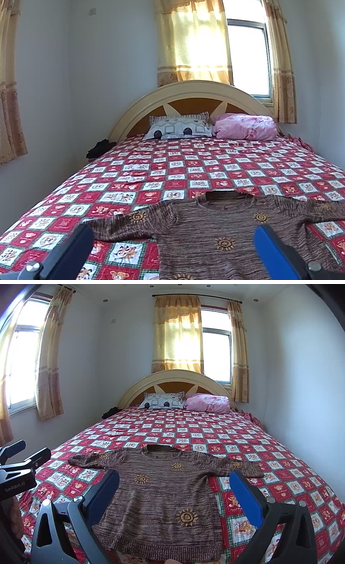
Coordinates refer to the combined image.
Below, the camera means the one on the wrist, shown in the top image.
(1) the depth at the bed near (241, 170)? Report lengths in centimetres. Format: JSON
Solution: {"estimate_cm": 89.4}
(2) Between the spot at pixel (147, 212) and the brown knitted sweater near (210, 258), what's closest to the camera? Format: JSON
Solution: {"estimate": "brown knitted sweater near (210, 258)"}
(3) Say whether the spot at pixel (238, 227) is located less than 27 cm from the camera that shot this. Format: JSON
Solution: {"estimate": false}
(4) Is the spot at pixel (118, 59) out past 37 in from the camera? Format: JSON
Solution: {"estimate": true}
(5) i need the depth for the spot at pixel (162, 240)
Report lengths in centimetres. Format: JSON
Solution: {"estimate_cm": 43.2}
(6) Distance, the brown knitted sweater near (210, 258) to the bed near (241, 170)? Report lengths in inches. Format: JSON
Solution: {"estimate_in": 23.7}
